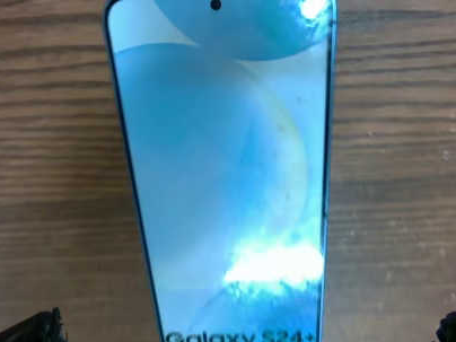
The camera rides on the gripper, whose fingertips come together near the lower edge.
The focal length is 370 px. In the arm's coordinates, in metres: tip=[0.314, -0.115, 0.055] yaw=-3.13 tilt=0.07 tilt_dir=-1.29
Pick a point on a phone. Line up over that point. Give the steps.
Phone: pixel (222, 169)
Spot straight below the gripper: (241, 234)
Error right in the image: about -0.008 m
Error up in the image: about 0.027 m
Image right, in the arm's axes = (cos(yaw), sin(yaw)) = (cos(-3.13), sin(-3.13)) = (-1.000, -0.012)
Image up, in the arm's axes = (-sin(yaw), cos(yaw)) = (0.012, -1.000)
Move = error right * image right + error up * image up = -0.008 * (-1.000, -0.012) + 0.027 * (0.012, -1.000) = (0.008, -0.027) m
Target = tip + move = (0.314, -0.115) + (0.008, -0.027) = (0.322, -0.142) m
Distance to move = sqrt(0.008^2 + (-0.027)^2) = 0.028 m
Lined up before the move (within 0.02 m)? 0.028 >= 0.02, so no
